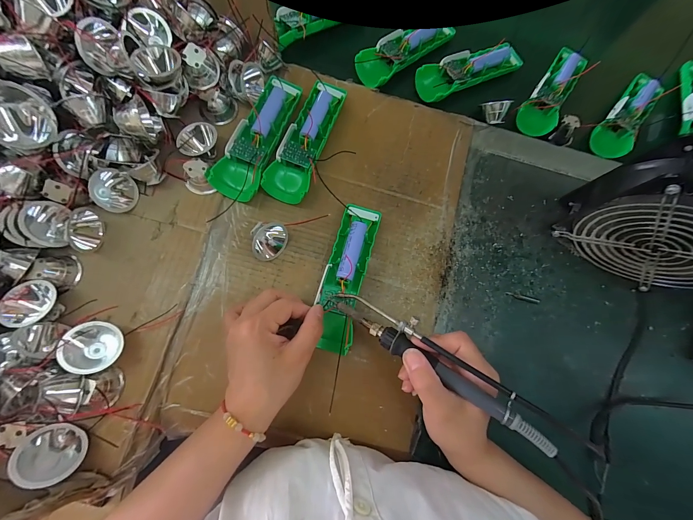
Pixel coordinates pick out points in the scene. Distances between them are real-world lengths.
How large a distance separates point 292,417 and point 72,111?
1.152 ft

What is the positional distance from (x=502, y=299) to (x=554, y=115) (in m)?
0.234

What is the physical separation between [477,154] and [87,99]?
0.411 meters

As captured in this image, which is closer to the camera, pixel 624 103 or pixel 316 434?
pixel 316 434

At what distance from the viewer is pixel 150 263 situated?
0.301 meters

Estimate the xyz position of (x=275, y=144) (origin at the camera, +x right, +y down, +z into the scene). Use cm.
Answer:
(-8.0, -12.8, 32.5)

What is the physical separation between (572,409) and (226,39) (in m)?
0.545

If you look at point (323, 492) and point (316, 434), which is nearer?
point (323, 492)

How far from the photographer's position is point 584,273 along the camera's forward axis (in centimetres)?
35.0

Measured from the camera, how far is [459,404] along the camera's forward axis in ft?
0.774

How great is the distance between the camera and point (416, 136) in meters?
0.360

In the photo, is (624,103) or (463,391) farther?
(624,103)

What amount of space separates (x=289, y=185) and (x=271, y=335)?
172 mm

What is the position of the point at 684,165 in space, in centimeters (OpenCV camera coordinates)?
(26.6, -7.4, 22.9)

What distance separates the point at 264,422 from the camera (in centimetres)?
23.3

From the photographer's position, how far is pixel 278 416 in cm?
29.4

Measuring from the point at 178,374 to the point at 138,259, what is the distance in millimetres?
124

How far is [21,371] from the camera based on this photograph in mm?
237

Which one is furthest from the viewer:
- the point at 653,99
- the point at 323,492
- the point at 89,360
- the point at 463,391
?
the point at 653,99

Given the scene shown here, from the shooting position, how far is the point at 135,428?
268 millimetres

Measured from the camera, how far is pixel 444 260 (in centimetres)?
34.3

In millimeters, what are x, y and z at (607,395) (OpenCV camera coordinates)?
(292, 152, 326)

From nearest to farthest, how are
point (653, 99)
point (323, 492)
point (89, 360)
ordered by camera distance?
point (323, 492)
point (89, 360)
point (653, 99)
